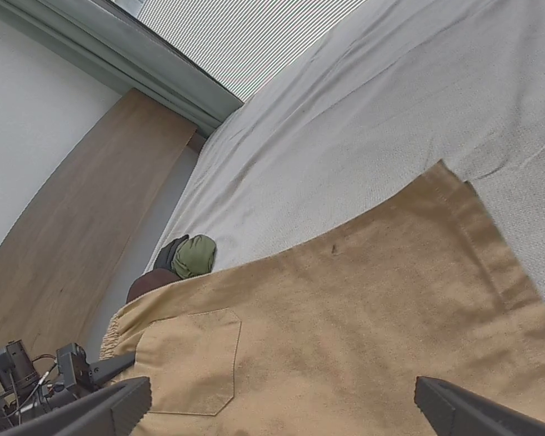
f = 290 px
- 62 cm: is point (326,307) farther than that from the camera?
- No.
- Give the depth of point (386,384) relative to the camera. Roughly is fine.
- Roughly 18 cm from the viewpoint.
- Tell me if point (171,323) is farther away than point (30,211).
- No.
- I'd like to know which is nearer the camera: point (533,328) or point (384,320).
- Point (533,328), I think.
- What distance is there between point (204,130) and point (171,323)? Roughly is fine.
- Approximately 127 cm.
